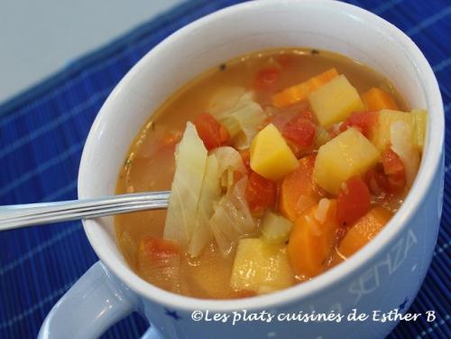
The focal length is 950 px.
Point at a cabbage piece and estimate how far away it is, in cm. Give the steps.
Location: (186, 187)
Opposite edges: (180, 245), (193, 125)
Size in pixels = √((193 − 180)² + (245 − 125)²) = 121 px
Actual size ≈ 3.7 cm
Depth = focal length × actual size ÷ size in pixels = 950 × 3.7 ÷ 121 = 29.0 cm
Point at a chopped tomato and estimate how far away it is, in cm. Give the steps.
Location: (353, 201)
Opposite edges: (344, 225), (360, 178)
Size in pixels = √((360 − 344)² + (225 − 178)²) = 50 px
Actual size ≈ 1.5 cm
Depth = focal length × actual size ÷ size in pixels = 950 × 1.5 ÷ 50 = 28.5 cm
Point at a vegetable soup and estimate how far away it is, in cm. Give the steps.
Location: (266, 174)
Opposite edges: (120, 247), (423, 111)
Size in pixels = √((423 − 120)² + (247 − 111)²) = 332 px
Actual size ≈ 10.3 cm
Depth = focal length × actual size ÷ size in pixels = 950 × 10.3 ÷ 332 = 29.5 cm
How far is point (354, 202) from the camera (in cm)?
27.8
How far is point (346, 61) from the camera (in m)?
0.333
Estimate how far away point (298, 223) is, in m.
0.281
